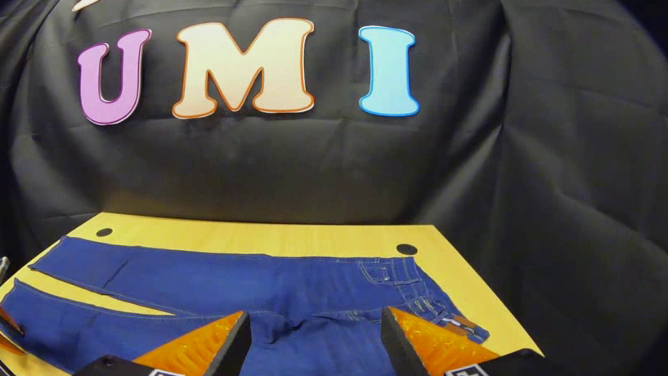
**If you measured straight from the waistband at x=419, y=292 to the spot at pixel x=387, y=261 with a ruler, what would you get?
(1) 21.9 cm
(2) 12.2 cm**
2

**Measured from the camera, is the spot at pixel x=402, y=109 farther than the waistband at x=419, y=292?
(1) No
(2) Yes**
2

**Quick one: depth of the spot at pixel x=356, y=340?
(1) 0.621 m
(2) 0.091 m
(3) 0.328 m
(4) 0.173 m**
3

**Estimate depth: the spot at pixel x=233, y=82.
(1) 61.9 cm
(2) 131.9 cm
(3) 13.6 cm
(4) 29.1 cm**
1

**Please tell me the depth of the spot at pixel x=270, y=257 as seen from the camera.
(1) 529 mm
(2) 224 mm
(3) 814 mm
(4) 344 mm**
1

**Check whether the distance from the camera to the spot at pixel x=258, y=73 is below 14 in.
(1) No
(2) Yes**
1

